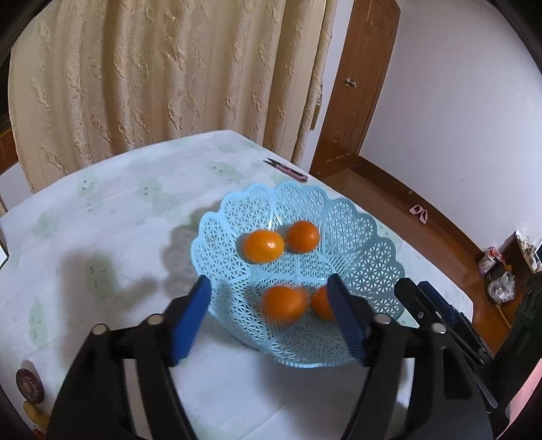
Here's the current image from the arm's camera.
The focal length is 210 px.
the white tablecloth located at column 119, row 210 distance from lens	25.3 centimeters
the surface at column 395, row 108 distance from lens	166.3 centimeters
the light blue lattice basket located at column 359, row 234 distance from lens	24.7 centimeters
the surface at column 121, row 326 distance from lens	14.7 centimeters
